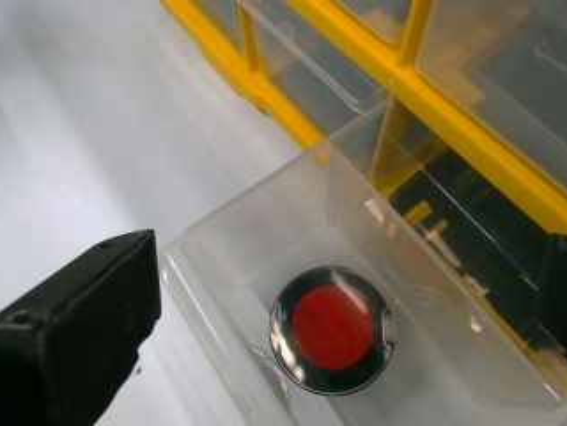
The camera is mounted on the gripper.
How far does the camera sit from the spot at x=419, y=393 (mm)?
199 mm
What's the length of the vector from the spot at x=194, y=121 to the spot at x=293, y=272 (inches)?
5.4 in
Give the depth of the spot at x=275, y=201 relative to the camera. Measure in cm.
16.3 cm
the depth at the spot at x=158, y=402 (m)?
0.208 m
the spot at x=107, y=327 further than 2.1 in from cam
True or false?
true
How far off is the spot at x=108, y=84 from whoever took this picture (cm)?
31.2 cm
